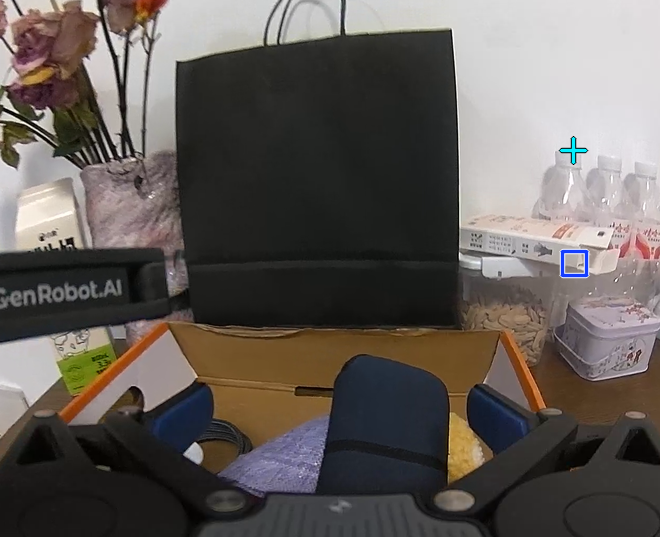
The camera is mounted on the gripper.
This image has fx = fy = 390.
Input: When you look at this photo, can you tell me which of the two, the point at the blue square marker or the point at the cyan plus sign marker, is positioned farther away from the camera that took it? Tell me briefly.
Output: The more distant is the point at the cyan plus sign marker.
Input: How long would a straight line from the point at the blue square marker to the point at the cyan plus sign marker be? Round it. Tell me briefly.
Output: Estimated: 8 inches.
